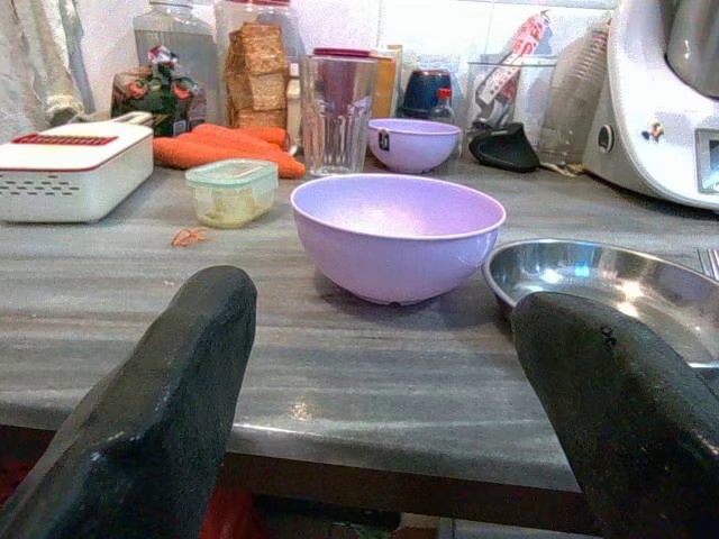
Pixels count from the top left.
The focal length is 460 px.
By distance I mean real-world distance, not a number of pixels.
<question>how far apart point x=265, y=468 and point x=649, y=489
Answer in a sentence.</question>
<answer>The distance separating point x=265, y=468 and point x=649, y=489 is roughly 0.18 m.</answer>
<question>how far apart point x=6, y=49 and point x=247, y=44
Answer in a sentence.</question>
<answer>The distance separating point x=6, y=49 and point x=247, y=44 is roughly 0.44 m.</answer>
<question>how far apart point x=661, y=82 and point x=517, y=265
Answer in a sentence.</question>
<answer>The distance separating point x=661, y=82 and point x=517, y=265 is roughly 0.43 m.</answer>
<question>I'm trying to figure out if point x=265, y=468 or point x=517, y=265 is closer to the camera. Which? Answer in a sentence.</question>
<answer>Of point x=265, y=468 and point x=517, y=265, the lower depth value goes to point x=265, y=468.</answer>
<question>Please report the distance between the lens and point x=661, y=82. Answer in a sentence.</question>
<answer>Relative to the camera, point x=661, y=82 sits at a depth of 0.57 m.</answer>
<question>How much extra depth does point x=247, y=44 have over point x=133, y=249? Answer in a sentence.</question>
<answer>Point x=247, y=44 sits deeper in the scene than point x=133, y=249, by 0.32 m.</answer>
